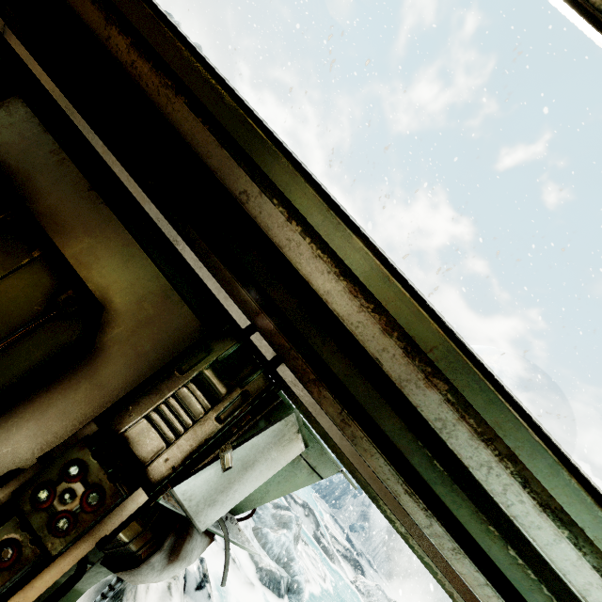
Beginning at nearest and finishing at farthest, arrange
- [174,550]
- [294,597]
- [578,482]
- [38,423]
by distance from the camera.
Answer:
[578,482] → [38,423] → [174,550] → [294,597]

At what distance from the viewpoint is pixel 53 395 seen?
1053mm

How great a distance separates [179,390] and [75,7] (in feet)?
4.76

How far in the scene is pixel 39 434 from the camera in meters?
1.02

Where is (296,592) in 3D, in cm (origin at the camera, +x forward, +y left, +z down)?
(1009, 14, 975)

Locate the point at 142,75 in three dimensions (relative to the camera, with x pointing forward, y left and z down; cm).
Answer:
(106, 56, -79)

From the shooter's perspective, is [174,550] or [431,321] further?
[174,550]

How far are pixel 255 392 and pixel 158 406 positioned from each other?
31 cm

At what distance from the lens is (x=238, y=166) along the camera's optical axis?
983 mm

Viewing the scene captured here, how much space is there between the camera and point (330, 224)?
2.94 ft

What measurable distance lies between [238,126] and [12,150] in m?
1.04

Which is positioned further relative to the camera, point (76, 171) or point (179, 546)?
point (179, 546)

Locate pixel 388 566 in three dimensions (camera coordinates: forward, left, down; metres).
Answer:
(34.62, -10.12, 30.57)

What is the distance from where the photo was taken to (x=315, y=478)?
1993 mm

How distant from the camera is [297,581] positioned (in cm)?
1030

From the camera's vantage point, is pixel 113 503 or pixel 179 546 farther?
pixel 179 546

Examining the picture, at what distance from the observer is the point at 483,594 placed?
0.99m

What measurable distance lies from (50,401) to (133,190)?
0.84 metres

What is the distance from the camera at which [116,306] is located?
1.15 metres

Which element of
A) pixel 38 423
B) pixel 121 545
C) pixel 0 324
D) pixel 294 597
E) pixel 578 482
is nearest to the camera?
pixel 578 482

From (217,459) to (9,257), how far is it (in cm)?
116

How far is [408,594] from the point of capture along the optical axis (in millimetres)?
33312

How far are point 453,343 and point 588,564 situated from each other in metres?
0.71
